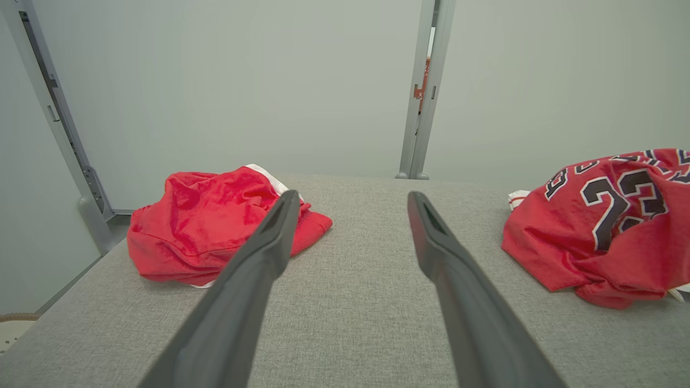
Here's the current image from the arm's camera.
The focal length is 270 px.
| closer: the jersey located at (234, 215) or the spot at pixel (543, 316) | The spot at pixel (543, 316). |
| nearer to lens (the spot at pixel (590, 210) / the spot at pixel (335, 38)) | The spot at pixel (590, 210). |
| depth of the spot at pixel (399, 209) | 380 mm. |
| foreground pick, the spot at pixel (626, 126) vs the spot at pixel (90, 349) | The spot at pixel (90, 349). |
| depth at the spot at pixel (443, 156) | 786 mm. |
